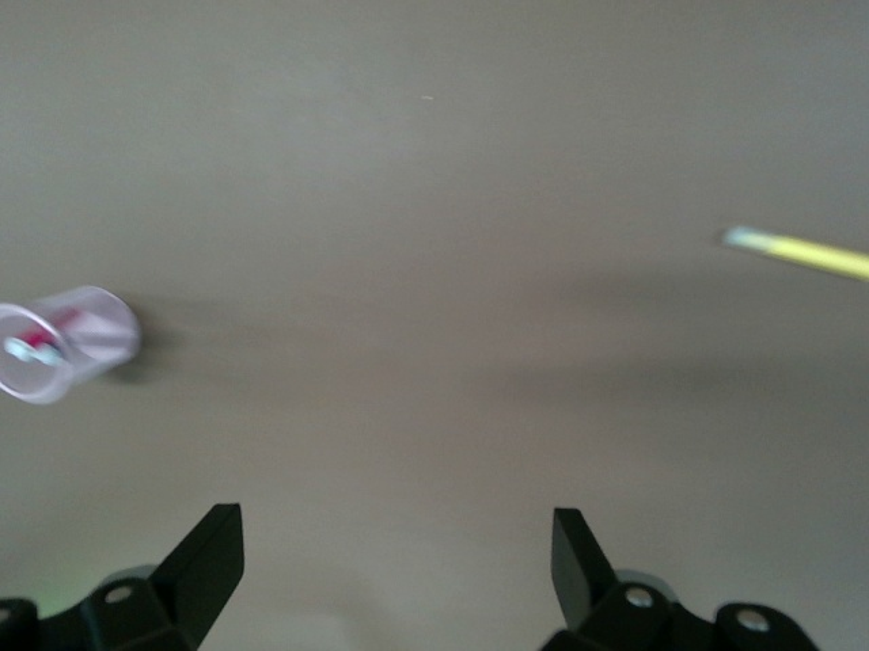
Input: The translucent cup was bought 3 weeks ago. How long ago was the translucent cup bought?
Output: It was bought 3 weeks ago.
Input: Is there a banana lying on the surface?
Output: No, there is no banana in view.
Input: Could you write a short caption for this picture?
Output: A black two-fingered gripper hovers over a plain surface with a translucent cup and a slim yellow object.
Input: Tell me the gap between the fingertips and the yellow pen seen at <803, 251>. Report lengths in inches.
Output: 17.6 inches.
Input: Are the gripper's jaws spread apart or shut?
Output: The gripper is open, with its two black fingers well apart.
